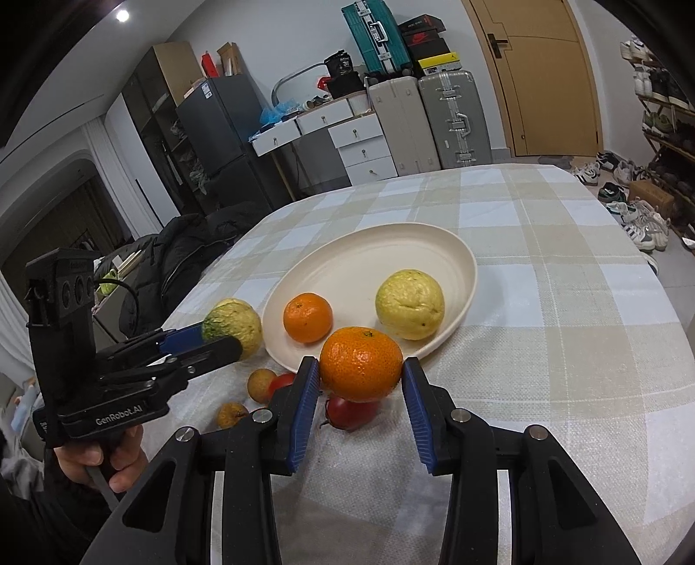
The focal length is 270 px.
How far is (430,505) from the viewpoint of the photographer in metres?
0.108

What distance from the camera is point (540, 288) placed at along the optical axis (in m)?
0.191

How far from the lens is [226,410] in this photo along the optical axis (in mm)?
178

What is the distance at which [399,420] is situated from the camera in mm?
157

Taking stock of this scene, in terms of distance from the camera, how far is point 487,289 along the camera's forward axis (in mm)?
214

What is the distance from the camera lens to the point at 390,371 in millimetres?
119

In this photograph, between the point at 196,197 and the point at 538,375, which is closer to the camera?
the point at 538,375

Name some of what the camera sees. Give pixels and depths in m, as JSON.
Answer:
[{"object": "plate", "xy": [369, 252], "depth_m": 0.311}, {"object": "pale yellow citrus", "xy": [411, 304], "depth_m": 0.169}]

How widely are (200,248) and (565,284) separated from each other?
99.5cm

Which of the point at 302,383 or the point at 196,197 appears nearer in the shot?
the point at 302,383

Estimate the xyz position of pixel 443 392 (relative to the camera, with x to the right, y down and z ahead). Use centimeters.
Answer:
(3.1, 3.4, 9.2)

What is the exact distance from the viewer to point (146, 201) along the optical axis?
2.569 metres

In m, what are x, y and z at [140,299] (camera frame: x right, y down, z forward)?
(-0.695, -0.003, 0.635)

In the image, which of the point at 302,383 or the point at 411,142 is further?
the point at 411,142

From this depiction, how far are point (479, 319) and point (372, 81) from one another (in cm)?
219.4

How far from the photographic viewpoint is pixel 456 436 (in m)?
0.071

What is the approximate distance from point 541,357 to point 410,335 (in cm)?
9.5
